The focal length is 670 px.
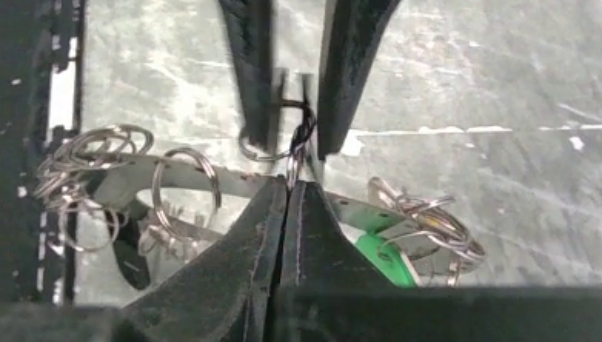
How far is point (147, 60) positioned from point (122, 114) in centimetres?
3.1

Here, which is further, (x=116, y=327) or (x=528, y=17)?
(x=528, y=17)

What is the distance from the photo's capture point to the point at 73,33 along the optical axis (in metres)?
0.331

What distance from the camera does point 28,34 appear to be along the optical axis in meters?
0.327

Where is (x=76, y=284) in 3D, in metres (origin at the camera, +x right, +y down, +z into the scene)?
(-0.099, 0.049, 0.301)

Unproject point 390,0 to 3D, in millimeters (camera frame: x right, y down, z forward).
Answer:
(15, -29, 110)

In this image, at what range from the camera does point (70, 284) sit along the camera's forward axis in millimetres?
301

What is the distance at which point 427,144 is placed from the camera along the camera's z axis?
1.118 feet

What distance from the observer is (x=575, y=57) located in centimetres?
36.7

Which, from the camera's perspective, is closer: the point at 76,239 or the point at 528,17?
the point at 76,239

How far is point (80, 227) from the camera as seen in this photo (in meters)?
0.308

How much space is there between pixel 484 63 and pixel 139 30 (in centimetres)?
18.4

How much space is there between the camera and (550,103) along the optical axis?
0.357 m

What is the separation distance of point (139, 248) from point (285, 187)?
0.581 ft

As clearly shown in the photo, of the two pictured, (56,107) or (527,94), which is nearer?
(56,107)

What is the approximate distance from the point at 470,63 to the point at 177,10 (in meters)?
0.158

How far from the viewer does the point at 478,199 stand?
336 millimetres
